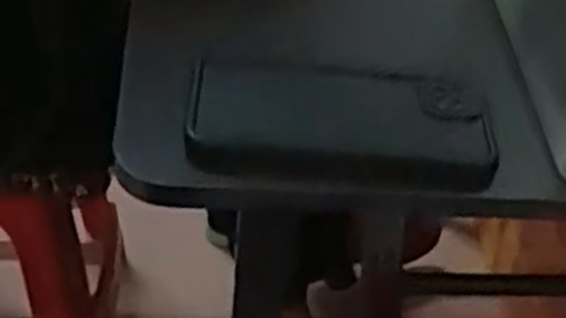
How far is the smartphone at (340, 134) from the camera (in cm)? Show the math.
Edges: (188, 114), (495, 138)
Real size across the view ≈ 16.7 cm
Apparent size = √((495 − 188)² + (138 − 114)²) = 308 px
Focal length ≈ 900 px
Distance from the camera = focal length × real size ÷ apparent size = 900 × 16.7 ÷ 308 = 48.8 cm
